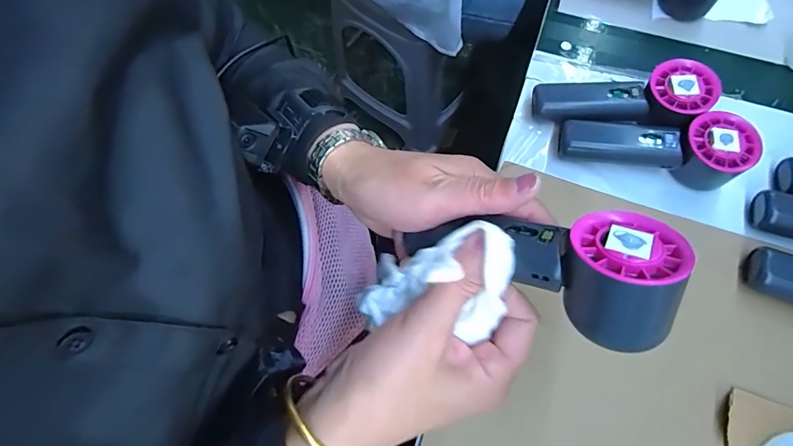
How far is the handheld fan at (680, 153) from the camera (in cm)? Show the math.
Opposite edges: (558, 155), (762, 142)
Actual span ≈ 18.1 cm
Apparent span = √((762 - 558)² + (155 - 142)²) = 204 px
Focal length ≈ 430 px
Distance = focal length × actual span / apparent span = 430 × 18.1 / 204 = 38.2 cm
